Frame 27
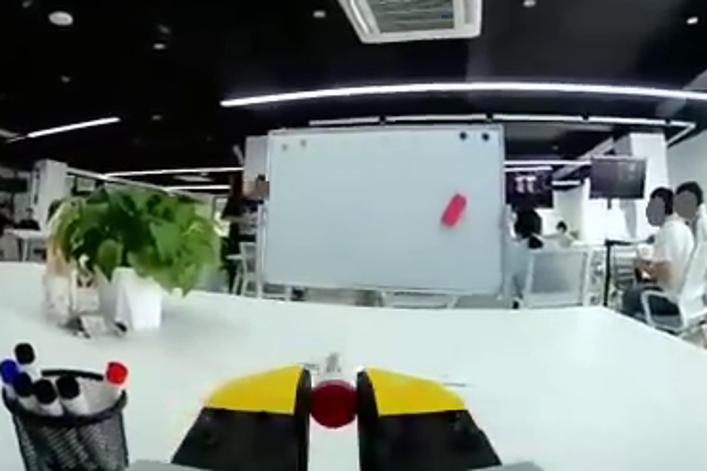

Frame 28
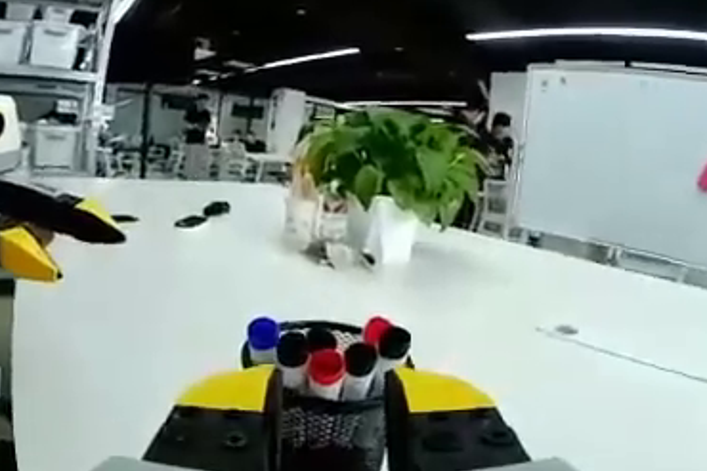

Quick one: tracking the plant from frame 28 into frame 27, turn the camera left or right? Left
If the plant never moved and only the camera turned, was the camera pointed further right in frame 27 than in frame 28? Yes
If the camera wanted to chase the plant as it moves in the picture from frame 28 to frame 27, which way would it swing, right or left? Left
